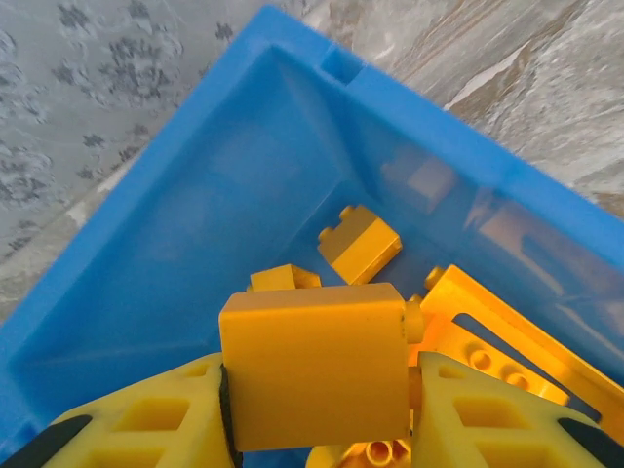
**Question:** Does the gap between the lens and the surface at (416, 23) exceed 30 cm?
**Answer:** nope

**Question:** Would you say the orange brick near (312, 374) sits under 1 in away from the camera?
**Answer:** nope

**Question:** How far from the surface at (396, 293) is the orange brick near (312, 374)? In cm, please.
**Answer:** 2.5 cm

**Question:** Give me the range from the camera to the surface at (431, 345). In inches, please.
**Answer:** 6.6 in

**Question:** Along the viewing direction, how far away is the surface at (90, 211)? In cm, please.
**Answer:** 26.7 cm

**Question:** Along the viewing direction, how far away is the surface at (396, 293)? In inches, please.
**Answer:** 3.3 in

